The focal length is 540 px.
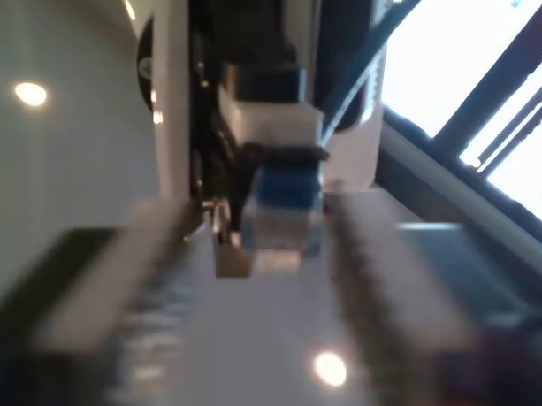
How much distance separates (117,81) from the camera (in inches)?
86.96

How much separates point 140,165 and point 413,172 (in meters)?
1.037

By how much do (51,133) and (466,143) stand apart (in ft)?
5.414

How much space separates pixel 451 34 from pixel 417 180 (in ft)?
2.471

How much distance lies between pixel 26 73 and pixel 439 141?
167.6 cm

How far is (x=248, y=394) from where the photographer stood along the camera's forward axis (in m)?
1.559

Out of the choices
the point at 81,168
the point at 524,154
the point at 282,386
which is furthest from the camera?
the point at 524,154

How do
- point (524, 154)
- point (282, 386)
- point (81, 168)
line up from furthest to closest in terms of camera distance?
point (524, 154), point (81, 168), point (282, 386)

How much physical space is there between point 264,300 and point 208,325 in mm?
217

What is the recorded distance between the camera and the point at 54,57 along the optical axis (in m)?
2.128

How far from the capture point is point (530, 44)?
2154 mm

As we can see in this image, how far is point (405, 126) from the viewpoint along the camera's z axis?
2.246m

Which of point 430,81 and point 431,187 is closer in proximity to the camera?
point 431,187

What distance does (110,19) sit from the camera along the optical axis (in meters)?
2.376

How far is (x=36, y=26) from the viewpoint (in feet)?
7.098

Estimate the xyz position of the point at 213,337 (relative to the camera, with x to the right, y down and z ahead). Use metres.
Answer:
(-0.171, 0.399, 1.597)

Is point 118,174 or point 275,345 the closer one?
point 275,345

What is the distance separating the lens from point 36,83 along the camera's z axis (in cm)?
202.7

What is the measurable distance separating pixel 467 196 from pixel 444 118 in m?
0.474

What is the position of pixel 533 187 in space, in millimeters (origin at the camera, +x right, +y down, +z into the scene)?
(1070, -64, 2215)

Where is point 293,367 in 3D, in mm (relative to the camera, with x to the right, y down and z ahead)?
(68, 509, 1666)

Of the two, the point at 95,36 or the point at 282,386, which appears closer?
the point at 282,386

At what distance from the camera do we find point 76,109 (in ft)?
6.708
